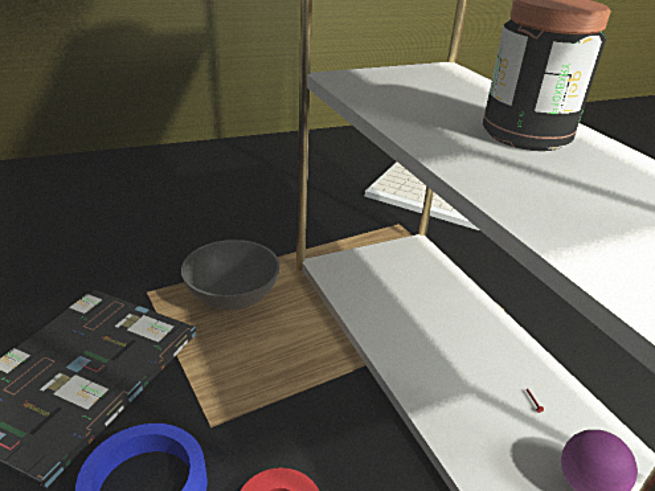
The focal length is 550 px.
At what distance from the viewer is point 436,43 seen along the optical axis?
1.13 meters

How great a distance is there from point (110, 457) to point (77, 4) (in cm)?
71.3

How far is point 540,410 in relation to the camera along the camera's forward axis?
0.52 m

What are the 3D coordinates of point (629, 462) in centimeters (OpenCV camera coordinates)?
(23.5, 16.9, 41.9)

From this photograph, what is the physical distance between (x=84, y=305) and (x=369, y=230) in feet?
1.30

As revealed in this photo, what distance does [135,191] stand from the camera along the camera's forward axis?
0.88 m

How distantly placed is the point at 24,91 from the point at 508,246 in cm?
86.2

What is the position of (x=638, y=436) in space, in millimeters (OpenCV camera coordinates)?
(301, 185, 522)

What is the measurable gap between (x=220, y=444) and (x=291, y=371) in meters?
0.11

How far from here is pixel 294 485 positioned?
443 millimetres

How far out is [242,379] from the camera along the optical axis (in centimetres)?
55.9

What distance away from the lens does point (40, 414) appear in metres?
0.50

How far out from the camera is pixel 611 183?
0.40 meters

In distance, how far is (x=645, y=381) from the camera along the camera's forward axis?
1.909ft
